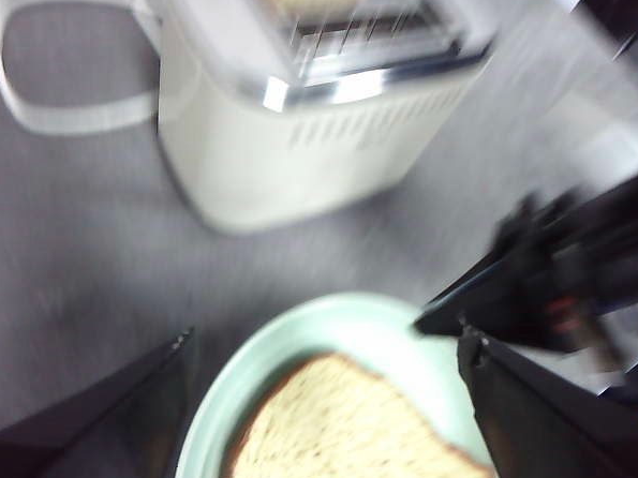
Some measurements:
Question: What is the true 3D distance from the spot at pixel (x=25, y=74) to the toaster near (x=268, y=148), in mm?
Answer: It's about 299 millimeters.

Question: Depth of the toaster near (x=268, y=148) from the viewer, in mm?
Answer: Roughly 343 millimeters from the viewpoint.

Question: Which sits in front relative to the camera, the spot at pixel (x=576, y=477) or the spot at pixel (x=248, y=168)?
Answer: The nearer one is the spot at pixel (x=576, y=477).

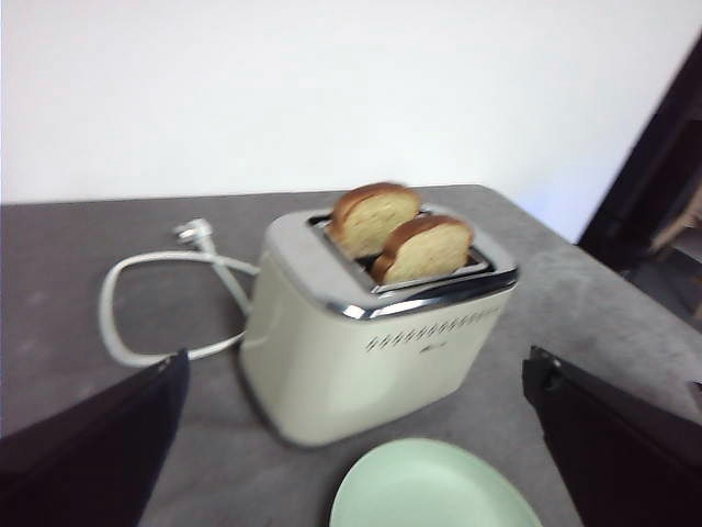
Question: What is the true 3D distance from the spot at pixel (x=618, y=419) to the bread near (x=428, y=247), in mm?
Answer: It's about 347 millimeters.

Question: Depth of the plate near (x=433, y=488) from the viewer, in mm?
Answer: Roughly 470 millimeters from the viewpoint.

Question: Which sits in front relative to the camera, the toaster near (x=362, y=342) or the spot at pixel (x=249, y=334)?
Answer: The nearer one is the toaster near (x=362, y=342).

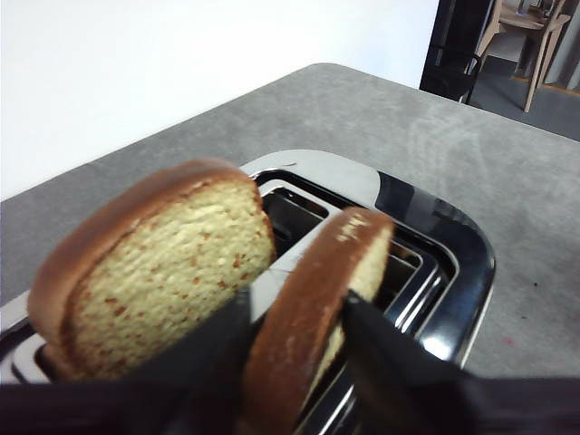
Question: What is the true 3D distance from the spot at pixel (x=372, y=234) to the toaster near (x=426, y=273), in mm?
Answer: It's about 57 millimeters.

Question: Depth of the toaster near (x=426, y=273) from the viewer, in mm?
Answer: Roughly 189 millimeters from the viewpoint.

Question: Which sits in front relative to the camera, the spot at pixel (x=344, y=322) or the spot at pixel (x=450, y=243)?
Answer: The nearer one is the spot at pixel (x=344, y=322).

